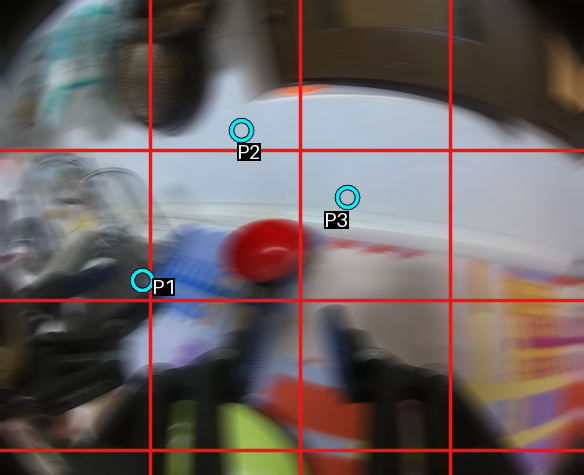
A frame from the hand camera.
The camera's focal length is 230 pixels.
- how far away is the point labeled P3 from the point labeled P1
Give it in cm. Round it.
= 46
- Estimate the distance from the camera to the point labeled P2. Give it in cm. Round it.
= 29
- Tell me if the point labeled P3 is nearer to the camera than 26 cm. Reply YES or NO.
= NO.
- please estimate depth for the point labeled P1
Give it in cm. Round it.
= 42
